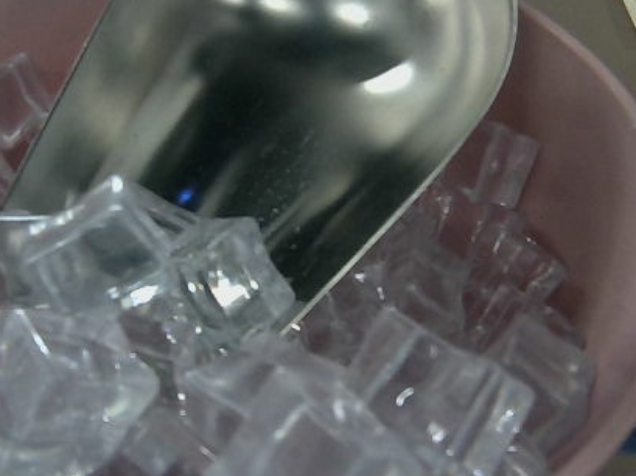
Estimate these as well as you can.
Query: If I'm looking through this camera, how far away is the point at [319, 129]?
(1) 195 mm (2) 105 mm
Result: (1) 195 mm
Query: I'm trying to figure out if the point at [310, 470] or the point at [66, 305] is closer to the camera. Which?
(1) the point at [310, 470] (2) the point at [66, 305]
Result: (1) the point at [310, 470]
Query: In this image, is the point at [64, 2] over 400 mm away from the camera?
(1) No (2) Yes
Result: (1) No
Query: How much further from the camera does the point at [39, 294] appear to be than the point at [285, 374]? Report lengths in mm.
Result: 22 mm
